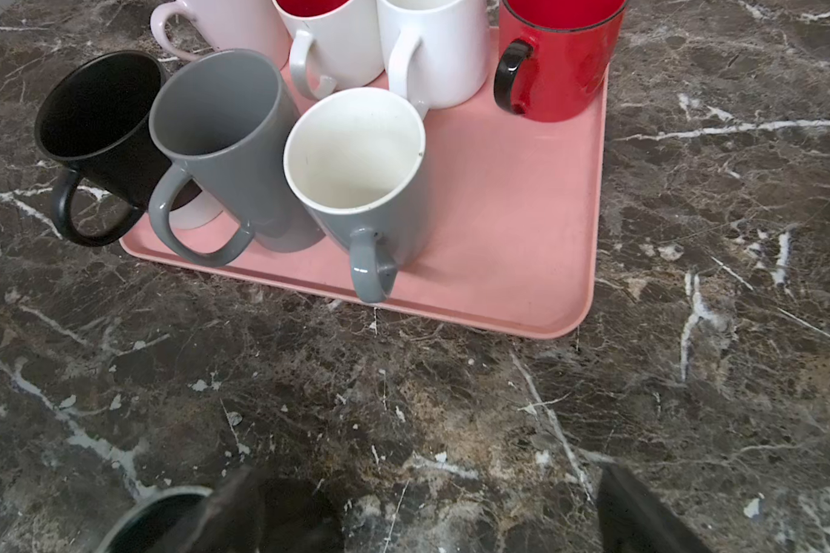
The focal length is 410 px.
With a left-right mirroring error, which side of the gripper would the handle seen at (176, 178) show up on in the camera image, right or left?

right

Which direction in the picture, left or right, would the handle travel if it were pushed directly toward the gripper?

right

